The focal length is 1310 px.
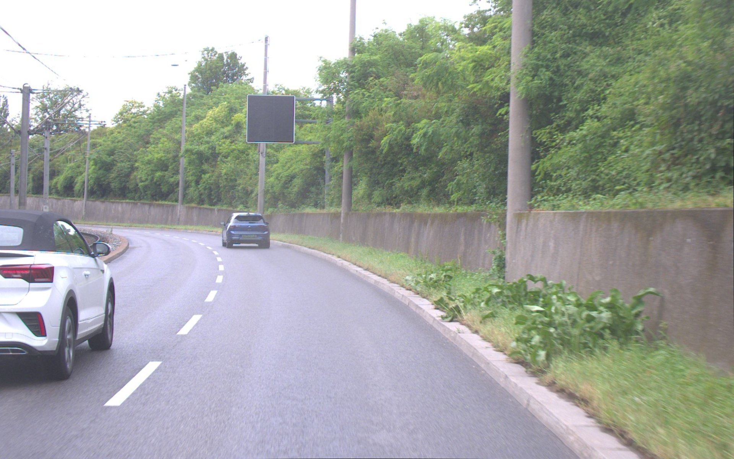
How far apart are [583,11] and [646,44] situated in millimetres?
1579

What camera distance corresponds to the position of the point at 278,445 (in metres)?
8.70

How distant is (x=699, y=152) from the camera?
1518cm

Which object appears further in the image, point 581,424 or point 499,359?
point 499,359

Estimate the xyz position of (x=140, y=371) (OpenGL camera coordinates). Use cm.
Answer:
(-211, -138, -1234)

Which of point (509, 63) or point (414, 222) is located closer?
point (509, 63)

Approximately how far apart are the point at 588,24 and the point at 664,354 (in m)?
10.3

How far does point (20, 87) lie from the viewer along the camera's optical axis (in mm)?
53916

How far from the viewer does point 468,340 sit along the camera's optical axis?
48.8ft

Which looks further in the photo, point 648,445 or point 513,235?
point 513,235

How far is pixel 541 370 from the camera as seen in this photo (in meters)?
11.6

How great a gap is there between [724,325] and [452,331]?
631 centimetres

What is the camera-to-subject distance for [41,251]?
36.0ft

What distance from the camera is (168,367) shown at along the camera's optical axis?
12.8m

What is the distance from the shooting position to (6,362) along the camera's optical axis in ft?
33.6

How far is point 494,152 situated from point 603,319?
1661cm

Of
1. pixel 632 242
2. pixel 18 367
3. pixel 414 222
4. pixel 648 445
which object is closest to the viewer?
pixel 648 445

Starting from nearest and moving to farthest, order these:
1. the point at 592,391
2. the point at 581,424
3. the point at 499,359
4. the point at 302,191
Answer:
1. the point at 581,424
2. the point at 592,391
3. the point at 499,359
4. the point at 302,191

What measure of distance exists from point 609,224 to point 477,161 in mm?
17016

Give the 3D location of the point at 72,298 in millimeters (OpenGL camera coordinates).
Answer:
(-2569, -640, -11510)

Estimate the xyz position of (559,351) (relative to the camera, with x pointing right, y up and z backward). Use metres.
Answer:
(1.67, -1.08, -11.22)

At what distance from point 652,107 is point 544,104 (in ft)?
16.6

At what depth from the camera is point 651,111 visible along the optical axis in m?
15.9
